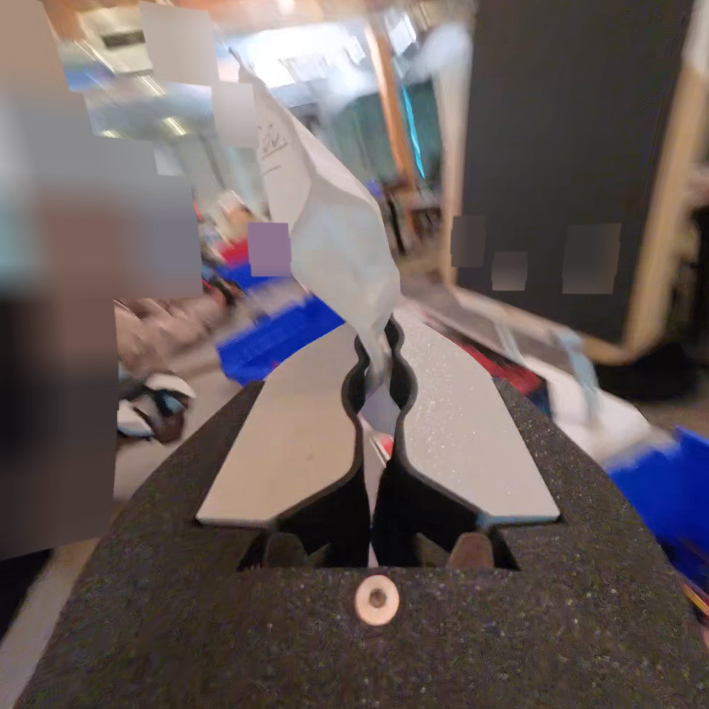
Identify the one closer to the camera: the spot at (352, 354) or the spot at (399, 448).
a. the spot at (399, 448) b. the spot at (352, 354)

a

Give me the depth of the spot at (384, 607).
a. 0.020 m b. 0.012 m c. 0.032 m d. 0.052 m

d

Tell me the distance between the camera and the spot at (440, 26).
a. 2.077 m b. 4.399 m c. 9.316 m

b

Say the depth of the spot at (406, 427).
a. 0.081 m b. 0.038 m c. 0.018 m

a

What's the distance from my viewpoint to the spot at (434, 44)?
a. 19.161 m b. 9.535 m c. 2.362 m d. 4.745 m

d

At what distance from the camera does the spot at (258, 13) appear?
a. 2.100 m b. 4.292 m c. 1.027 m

b

